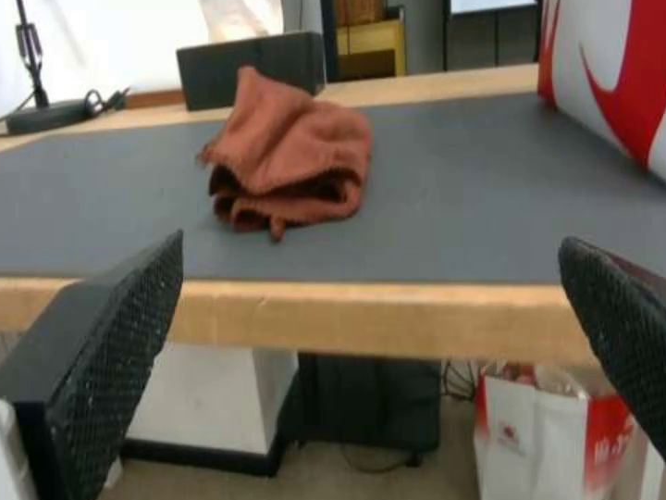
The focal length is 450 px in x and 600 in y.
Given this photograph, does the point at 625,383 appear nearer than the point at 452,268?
Yes

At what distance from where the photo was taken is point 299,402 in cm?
130.9

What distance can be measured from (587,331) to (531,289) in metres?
0.083

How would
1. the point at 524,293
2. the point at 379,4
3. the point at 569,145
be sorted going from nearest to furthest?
the point at 524,293 → the point at 569,145 → the point at 379,4

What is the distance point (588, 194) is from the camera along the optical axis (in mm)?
262

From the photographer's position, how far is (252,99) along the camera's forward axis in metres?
0.314

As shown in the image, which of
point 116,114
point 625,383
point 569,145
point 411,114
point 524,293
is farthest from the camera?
point 116,114

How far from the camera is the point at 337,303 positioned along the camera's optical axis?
0.205 m

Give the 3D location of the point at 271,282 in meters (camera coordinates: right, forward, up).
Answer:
(-0.030, 0.222, -0.012)

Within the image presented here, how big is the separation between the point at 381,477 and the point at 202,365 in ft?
1.656

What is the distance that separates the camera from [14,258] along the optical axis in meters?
0.283

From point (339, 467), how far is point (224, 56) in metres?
0.834

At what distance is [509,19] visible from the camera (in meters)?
2.416

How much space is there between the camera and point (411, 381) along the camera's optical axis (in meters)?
1.311

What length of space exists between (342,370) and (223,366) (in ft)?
1.283

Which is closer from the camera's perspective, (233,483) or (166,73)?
(166,73)

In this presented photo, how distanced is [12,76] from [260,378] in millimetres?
788

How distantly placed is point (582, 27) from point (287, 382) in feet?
3.627

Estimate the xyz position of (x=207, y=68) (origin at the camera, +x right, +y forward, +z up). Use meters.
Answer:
(-0.210, 0.743, 0.228)

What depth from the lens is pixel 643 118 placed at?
0.269 m

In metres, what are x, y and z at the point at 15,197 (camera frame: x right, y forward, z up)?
(-0.296, 0.414, 0.037)

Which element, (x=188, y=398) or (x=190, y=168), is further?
(x=188, y=398)

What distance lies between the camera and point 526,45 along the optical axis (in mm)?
2444
